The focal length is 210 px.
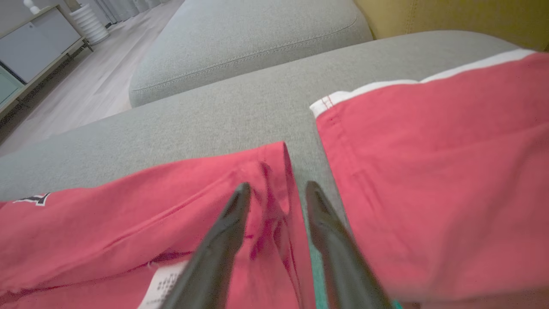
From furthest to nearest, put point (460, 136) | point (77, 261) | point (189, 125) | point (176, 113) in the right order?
1. point (176, 113)
2. point (189, 125)
3. point (77, 261)
4. point (460, 136)

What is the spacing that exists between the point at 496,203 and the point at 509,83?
8.5 centimetres

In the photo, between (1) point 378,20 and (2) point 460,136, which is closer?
(2) point 460,136

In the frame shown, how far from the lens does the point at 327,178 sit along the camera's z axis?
145 millimetres

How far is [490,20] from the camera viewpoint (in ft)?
1.006

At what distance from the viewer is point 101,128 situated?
0.936 ft

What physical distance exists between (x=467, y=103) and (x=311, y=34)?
0.344 m

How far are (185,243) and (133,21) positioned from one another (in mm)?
3631

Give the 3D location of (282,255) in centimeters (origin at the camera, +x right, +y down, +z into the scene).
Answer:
(0.4, 4.5, 11.2)

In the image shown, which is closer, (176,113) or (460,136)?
(460,136)

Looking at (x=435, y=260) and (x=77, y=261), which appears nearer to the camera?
(x=435, y=260)

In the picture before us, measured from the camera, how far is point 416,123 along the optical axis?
0.114 metres

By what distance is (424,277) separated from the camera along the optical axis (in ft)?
0.259

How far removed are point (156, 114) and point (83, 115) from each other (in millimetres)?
1473

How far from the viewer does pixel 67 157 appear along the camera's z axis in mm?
255

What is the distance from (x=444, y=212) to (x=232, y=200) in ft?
0.292

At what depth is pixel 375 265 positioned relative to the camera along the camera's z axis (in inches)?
3.53

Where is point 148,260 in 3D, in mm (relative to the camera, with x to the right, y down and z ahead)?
(-73, 52, 121)

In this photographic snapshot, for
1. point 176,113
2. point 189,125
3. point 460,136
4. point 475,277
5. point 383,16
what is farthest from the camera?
point 383,16

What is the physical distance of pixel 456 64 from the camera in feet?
0.643

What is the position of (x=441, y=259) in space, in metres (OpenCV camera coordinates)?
(0.064, 0.034, 0.079)

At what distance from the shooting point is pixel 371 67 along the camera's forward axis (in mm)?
220

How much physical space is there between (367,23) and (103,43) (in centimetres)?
310.2
